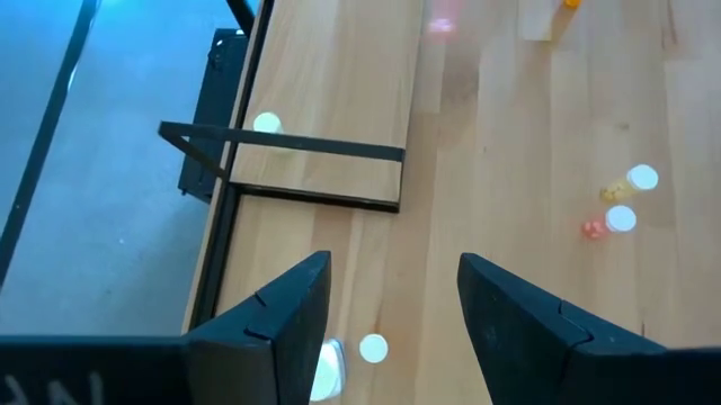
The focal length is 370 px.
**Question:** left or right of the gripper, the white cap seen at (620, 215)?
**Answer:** right

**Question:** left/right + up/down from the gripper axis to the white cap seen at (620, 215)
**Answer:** 257 mm right, then 83 mm down

